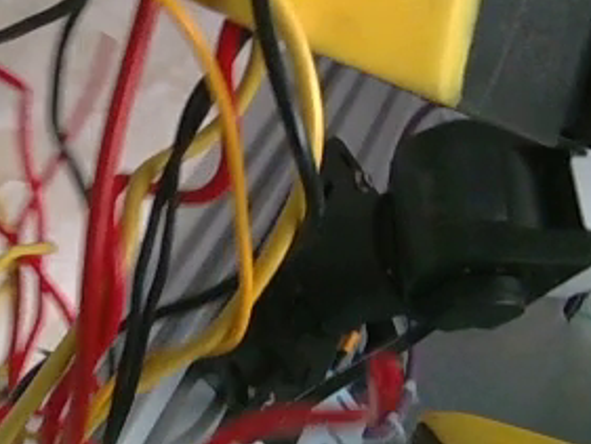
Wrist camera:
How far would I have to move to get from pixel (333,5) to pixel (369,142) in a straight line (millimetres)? 465
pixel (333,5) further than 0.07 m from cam yes
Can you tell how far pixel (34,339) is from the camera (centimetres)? 32.3
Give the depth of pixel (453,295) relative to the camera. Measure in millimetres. 374
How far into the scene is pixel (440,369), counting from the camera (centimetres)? 56.3
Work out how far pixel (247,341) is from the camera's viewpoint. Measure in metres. 0.411
